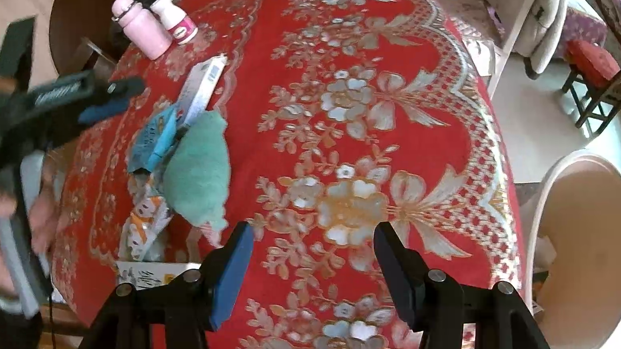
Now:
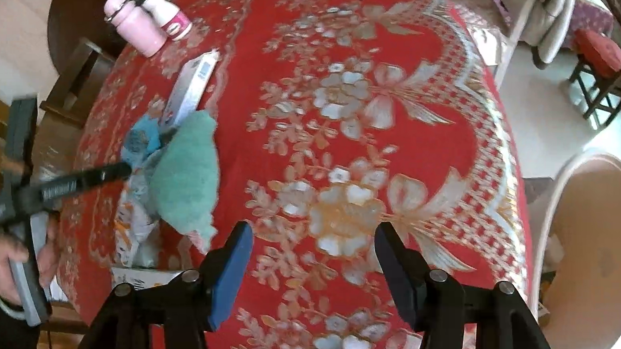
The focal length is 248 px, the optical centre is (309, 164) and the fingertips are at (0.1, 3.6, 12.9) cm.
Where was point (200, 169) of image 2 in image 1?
[212, 165]
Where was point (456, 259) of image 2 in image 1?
[454, 246]
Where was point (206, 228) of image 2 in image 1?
[218, 221]
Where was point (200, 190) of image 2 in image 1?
[212, 185]
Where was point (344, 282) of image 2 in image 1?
[352, 270]
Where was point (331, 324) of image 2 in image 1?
[340, 311]
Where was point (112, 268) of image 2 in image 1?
[118, 263]
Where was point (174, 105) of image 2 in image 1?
[184, 105]
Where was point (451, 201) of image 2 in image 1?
[448, 194]
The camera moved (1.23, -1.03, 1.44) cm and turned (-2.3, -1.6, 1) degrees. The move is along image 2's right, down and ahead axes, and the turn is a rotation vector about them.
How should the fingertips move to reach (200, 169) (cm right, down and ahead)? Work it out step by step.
In image 1: (212, 165)
Lens distortion: too large to triangulate
Depth ≈ 18.0 cm
Right of the camera ≈ -8.5 cm
Down from the camera ≈ 0.3 cm
Offset = (right, down, depth) − fingertips = (-8.5, 0.3, 18.0) − (0.1, 3.6, 12.9) = (-8.6, -3.3, 5.1) cm
Would the fingertips close on that exact spot? no
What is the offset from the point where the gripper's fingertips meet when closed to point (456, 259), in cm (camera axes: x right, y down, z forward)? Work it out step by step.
In image 1: (454, 246)
Lens distortion: too large to triangulate
Depth ≈ 12.7 cm
Right of the camera ≈ 9.2 cm
Down from the camera ≈ 5.9 cm
Offset = (right, down, depth) − fingertips = (9.2, 5.9, 12.7) − (0.1, 3.6, 12.9) = (9.1, 2.3, -0.2) cm
Would the fingertips close on that exact spot? no
